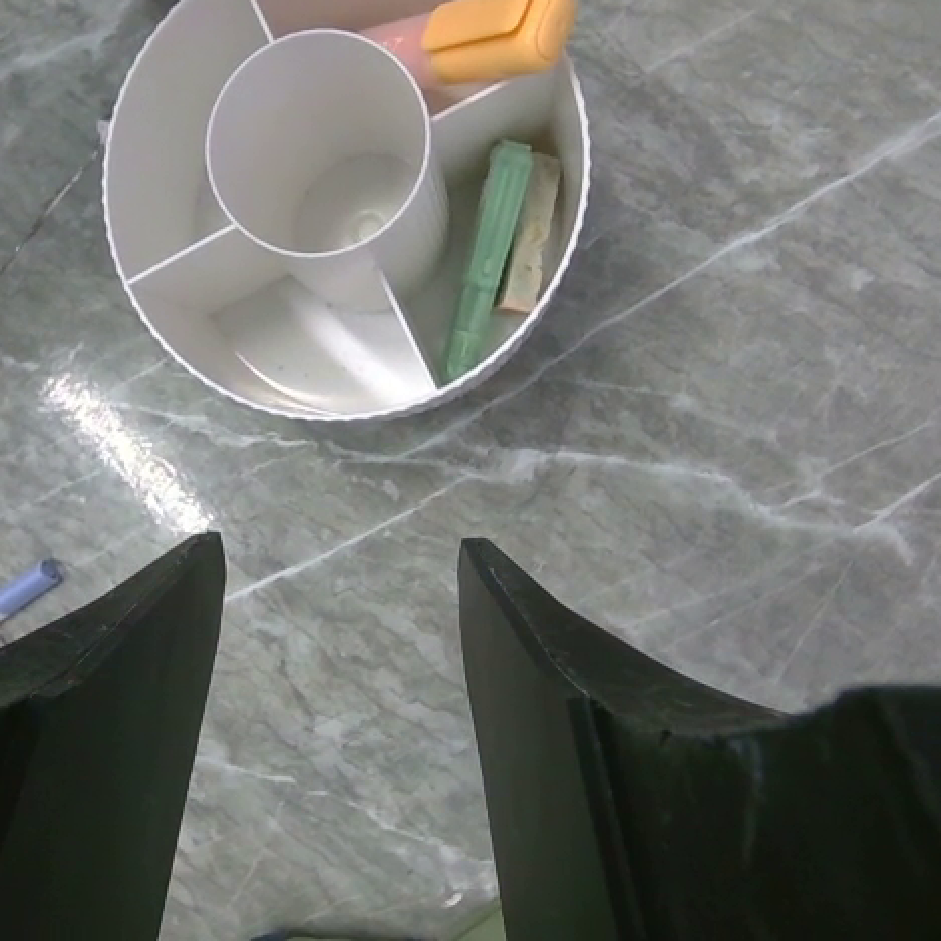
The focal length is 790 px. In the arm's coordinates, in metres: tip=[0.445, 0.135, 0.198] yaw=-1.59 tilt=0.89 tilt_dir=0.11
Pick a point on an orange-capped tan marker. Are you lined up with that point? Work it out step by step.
Orange-capped tan marker: pixel (498, 33)
Spot straight below the gripper: (426, 501)
Offset right in the image: about 0.029 m
Offset up in the image: about 0.134 m
Image right, in the arm's axes = (cos(yaw), sin(yaw)) = (cos(-1.59), sin(-1.59)) = (-0.019, -1.000)
Image up, in the arm's axes = (-sin(yaw), cos(yaw)) = (1.000, -0.019)
Move = offset right * image right + offset up * image up = 0.029 * (-0.019, -1.000) + 0.134 * (1.000, -0.019) = (0.133, -0.032) m
Goal = tip + move = (0.445, 0.135) + (0.133, -0.032) = (0.578, 0.103) m
Distance to move = sqrt(0.133^2 + (-0.032)^2) = 0.137 m
Lined up (within 0.02 m)? 0.137 >= 0.02, so no
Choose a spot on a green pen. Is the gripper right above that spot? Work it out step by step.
Green pen: pixel (512, 159)
Spot straight below the gripper: (426, 501)
Offset right in the image: about 0.034 m
Offset up in the image: about 0.117 m
Image right, in the arm's axes = (cos(yaw), sin(yaw)) = (cos(-1.59), sin(-1.59)) = (-0.019, -1.000)
Image up, in the arm's axes = (-sin(yaw), cos(yaw)) = (1.000, -0.019)
Move = offset right * image right + offset up * image up = 0.034 * (-0.019, -1.000) + 0.117 * (1.000, -0.019) = (0.116, -0.036) m
Goal = tip + move = (0.445, 0.135) + (0.116, -0.036) = (0.561, 0.099) m
Distance to move = sqrt(0.116^2 + (-0.036)^2) = 0.121 m
Lined up (within 0.02 m)? 0.121 >= 0.02, so no
